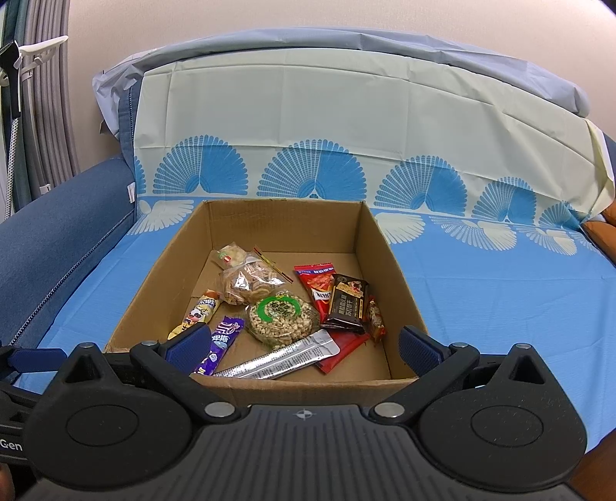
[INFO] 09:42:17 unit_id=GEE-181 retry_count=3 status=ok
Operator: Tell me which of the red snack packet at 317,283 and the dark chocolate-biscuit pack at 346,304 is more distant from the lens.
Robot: The red snack packet
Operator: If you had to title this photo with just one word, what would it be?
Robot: Snacks
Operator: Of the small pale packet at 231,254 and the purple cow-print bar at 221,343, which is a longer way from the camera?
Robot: The small pale packet
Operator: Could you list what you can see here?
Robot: An open cardboard box of packaged items, a sofa draped with a patterned cover, a grey curtain and a black gripper.
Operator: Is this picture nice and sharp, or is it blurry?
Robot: Mostly sharp and clear
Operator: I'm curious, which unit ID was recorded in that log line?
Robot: GEE-181
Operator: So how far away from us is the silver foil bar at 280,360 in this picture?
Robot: Approximately 31.0 centimeters
